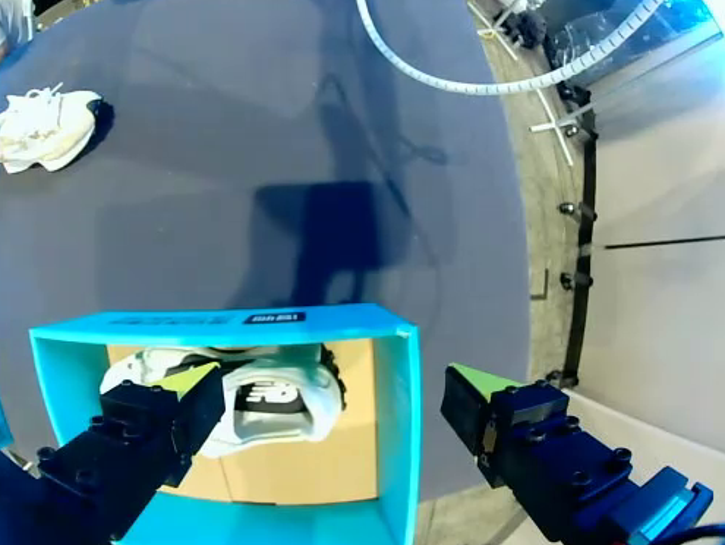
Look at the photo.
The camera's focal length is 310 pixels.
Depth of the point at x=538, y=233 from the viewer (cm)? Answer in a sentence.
The point at x=538, y=233 appears at a camera distance of 129.6 cm.
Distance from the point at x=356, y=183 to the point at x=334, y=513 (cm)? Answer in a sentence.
In the real scene, the point at x=334, y=513 and the point at x=356, y=183 are separated by 44.4 cm, point to point.
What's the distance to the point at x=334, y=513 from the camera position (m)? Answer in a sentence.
The point at x=334, y=513 appears at a camera distance of 0.335 m.
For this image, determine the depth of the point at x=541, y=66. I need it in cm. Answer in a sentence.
In this image, the depth of the point at x=541, y=66 is roughly 133.0 cm.
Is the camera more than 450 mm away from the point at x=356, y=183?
No
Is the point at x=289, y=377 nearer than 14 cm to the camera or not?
No
